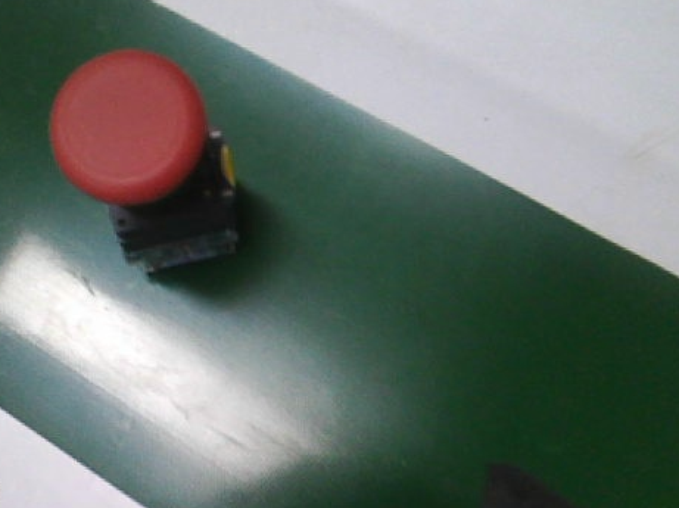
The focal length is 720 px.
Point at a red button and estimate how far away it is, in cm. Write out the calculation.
Pixel: (127, 117)
Opposite edges: (52, 142), (204, 112)
Apparent size = √((204 - 52)² + (142 - 112)²) = 155 px
Real size ≈ 3.6 cm
Distance from the camera = focal length × real size / apparent size = 720 × 3.6 / 155 = 16.7 cm
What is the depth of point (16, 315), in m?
0.244
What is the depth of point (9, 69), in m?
0.261
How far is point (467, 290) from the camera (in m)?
0.229
